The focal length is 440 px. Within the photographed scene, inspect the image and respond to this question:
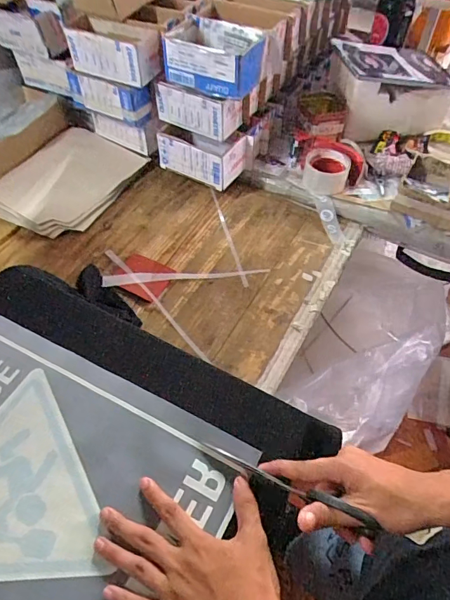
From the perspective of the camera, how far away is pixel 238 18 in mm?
865

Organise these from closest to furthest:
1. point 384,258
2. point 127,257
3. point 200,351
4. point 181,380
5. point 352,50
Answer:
point 181,380
point 200,351
point 127,257
point 352,50
point 384,258

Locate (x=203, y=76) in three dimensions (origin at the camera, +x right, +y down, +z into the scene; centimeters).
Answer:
(-3.7, -38.2, 75.0)

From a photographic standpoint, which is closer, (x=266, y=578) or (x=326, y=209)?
(x=266, y=578)

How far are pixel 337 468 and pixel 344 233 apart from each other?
531mm

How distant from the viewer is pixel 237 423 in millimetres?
493

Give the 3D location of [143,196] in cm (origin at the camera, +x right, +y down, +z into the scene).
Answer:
(-16.8, -21.2, 89.7)

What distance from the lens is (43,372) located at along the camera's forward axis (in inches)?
20.23

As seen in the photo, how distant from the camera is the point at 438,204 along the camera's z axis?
0.759 meters

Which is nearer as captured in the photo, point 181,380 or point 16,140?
point 181,380

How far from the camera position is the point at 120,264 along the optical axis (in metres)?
0.782

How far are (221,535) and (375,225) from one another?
62.7 centimetres

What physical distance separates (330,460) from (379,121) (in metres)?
0.826

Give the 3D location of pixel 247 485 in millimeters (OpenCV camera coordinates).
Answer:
(22, 182, 424)

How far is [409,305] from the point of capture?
1.054m

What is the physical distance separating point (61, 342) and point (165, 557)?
10.98 inches

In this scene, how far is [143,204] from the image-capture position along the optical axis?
885 mm

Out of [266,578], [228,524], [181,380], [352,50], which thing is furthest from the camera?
[352,50]

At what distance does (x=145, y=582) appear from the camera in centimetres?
37.7

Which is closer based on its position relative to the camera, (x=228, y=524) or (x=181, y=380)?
(x=228, y=524)

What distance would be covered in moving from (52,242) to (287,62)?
1.902 ft

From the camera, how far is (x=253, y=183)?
2.944 feet

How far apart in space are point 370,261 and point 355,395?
1.147 feet
